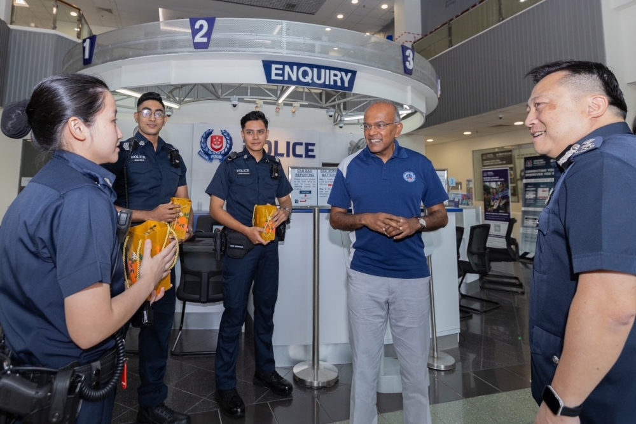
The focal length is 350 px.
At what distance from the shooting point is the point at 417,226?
1720 mm

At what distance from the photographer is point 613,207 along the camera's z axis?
75 centimetres

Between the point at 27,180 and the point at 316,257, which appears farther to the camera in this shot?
the point at 27,180

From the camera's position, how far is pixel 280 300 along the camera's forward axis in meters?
2.80

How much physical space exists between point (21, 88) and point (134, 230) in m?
7.83

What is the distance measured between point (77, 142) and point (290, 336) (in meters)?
2.26

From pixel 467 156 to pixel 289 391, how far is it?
9249 millimetres

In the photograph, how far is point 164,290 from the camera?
1190 millimetres

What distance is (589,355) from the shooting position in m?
0.76

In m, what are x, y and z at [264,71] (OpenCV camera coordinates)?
(-0.50, -1.32, 3.27)

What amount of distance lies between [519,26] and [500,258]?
4.50 metres

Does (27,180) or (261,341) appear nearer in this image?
(261,341)

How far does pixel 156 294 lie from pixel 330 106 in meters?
5.44

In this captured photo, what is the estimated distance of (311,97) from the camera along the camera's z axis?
24.3 feet

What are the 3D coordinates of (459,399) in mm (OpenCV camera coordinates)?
(938, 1244, 2312)

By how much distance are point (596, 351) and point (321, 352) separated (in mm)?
2328

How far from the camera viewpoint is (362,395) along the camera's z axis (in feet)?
5.56

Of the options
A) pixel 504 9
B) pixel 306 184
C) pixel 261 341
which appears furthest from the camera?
pixel 504 9

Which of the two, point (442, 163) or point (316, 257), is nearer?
point (316, 257)

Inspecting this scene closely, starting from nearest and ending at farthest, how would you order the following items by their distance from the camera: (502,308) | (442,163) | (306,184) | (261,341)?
(261,341) → (306,184) → (502,308) → (442,163)

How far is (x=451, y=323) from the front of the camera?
3170mm

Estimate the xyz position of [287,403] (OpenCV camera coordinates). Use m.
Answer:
(-0.20, 1.23, 2.24)

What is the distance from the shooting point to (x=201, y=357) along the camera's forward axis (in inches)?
117
